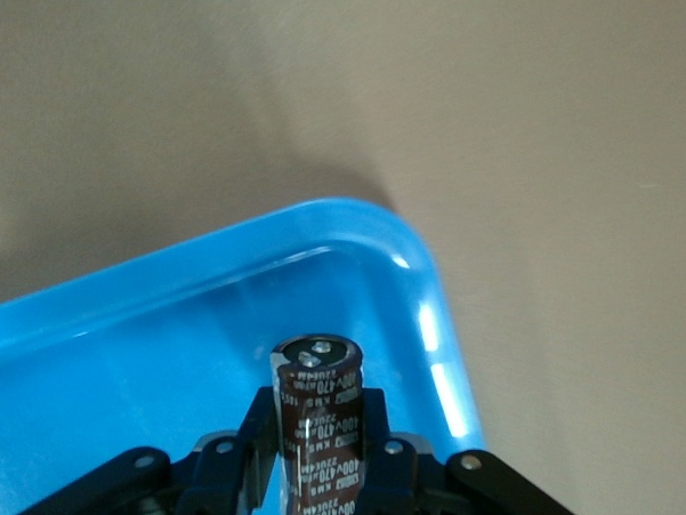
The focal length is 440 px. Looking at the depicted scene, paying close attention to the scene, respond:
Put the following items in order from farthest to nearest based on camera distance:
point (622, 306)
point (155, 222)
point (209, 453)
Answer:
point (622, 306) > point (155, 222) > point (209, 453)

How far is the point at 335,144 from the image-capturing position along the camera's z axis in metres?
0.17

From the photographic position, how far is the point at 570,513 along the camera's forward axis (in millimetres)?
91

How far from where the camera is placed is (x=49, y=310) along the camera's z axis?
140 millimetres

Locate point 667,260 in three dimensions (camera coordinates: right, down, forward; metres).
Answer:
(0.139, 0.001, 0.187)

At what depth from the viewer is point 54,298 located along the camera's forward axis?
140mm

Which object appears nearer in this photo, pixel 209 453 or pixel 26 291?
pixel 209 453

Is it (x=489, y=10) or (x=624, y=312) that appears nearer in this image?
(x=489, y=10)

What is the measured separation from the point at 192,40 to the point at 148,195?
5.7 cm

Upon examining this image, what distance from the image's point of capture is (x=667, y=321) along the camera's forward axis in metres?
0.19

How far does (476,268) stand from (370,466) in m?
0.10

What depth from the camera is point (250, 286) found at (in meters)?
0.17

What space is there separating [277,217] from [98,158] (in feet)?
0.25

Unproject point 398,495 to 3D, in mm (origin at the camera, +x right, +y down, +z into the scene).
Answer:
(12, 50, 91)

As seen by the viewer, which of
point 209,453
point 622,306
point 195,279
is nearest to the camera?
point 209,453

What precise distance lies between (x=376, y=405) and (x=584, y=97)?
0.455 ft

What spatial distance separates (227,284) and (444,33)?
0.403ft

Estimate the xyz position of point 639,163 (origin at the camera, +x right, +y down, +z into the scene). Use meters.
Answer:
(0.119, -0.038, 0.175)

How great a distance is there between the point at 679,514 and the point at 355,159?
24.4 centimetres

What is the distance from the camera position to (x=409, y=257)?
0.14 meters

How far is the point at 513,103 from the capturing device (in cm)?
16.6

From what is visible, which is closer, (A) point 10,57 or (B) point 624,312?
(A) point 10,57

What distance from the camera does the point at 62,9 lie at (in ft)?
0.48
